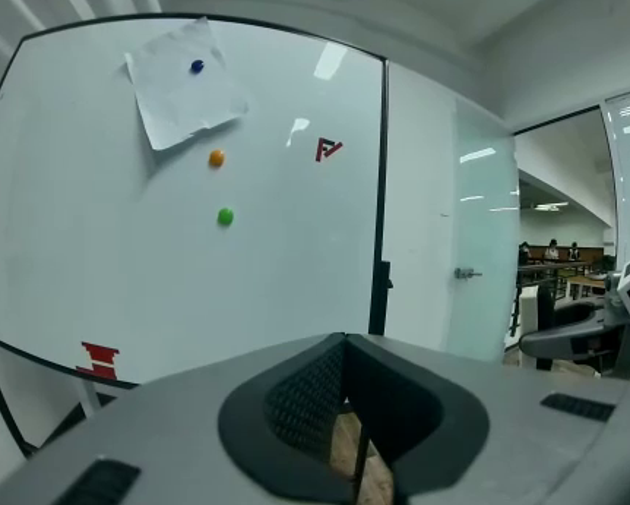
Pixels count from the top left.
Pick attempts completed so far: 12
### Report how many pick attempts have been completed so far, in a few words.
12 pick attempts

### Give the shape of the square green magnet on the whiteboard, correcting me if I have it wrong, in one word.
Round

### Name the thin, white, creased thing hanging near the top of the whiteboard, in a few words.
A sheet of paper

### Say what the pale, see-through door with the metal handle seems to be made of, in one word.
Glass

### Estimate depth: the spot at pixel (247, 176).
432 millimeters.

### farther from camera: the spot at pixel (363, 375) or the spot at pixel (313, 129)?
The spot at pixel (313, 129).

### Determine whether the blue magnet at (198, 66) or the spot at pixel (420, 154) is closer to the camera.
The blue magnet at (198, 66).

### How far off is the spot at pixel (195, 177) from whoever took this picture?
409 millimeters.

